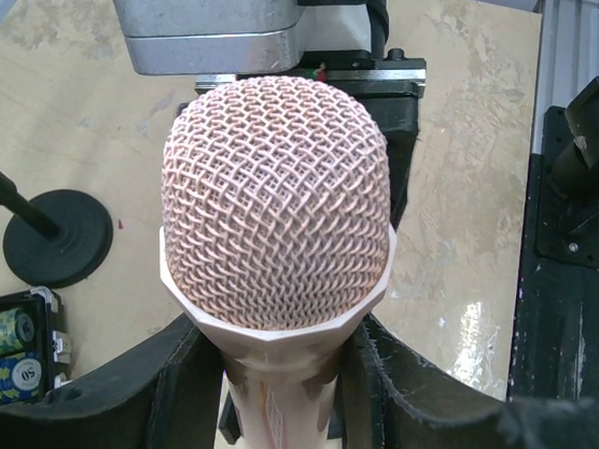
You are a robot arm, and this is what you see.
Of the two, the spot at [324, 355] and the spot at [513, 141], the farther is the spot at [513, 141].
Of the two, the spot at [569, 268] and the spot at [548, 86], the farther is the spot at [548, 86].
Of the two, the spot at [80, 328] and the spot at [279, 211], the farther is the spot at [80, 328].
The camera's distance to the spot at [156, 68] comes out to 0.11 m.
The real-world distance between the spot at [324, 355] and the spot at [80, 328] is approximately 0.44 m.
